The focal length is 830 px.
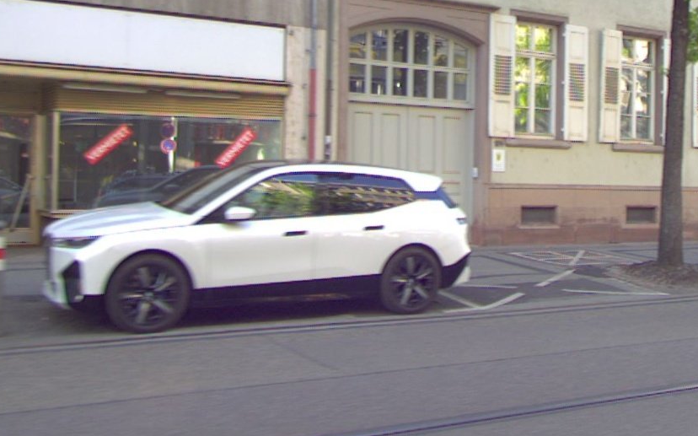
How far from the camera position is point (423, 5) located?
15676 millimetres

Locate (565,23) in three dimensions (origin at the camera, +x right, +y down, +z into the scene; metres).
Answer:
(4.57, -3.96, 17.07)

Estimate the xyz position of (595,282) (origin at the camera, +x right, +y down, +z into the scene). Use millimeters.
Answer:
(3650, 929, 12056)

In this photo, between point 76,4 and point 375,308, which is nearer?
point 375,308

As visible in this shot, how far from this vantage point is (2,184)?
86.6 feet

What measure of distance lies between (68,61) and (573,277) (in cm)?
837

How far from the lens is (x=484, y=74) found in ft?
53.4

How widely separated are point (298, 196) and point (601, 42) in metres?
10.5

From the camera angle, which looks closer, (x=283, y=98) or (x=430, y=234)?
(x=430, y=234)

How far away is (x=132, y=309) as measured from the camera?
27.6 ft

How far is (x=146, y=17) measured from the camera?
13513 mm

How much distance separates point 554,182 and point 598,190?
121cm

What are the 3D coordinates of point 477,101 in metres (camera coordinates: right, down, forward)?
(2.58, -2.24, 16.34)

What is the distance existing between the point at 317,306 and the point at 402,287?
1044 mm

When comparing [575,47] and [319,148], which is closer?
[319,148]

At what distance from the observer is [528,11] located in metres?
16.7

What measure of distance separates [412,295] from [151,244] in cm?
307

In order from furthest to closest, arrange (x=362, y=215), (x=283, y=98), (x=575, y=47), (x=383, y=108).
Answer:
(x=575, y=47)
(x=383, y=108)
(x=283, y=98)
(x=362, y=215)

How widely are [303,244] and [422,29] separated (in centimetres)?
812

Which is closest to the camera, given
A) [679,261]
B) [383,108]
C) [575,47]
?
[679,261]

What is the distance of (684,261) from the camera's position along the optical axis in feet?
42.2

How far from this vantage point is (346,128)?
50.8 ft

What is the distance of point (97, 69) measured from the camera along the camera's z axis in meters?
13.2
